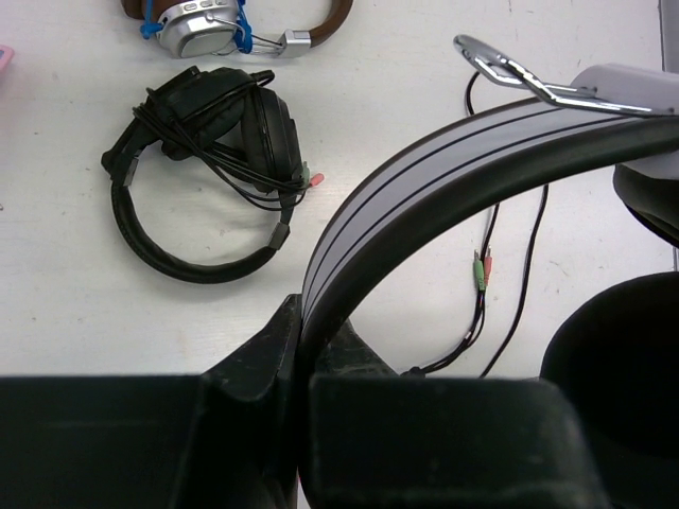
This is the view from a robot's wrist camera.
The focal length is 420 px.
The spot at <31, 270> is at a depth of 34.7 cm.
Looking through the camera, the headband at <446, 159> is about 8.6 cm away.
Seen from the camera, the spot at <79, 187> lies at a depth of 35.8 cm.
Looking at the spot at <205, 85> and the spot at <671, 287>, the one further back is the spot at <205, 85>.
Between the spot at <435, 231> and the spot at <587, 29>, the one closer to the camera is the spot at <435, 231>.
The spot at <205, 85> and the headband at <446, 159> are 28.7 cm apart.
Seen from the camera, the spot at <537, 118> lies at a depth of 8.1 cm.
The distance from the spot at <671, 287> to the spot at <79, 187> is 40.9 cm.
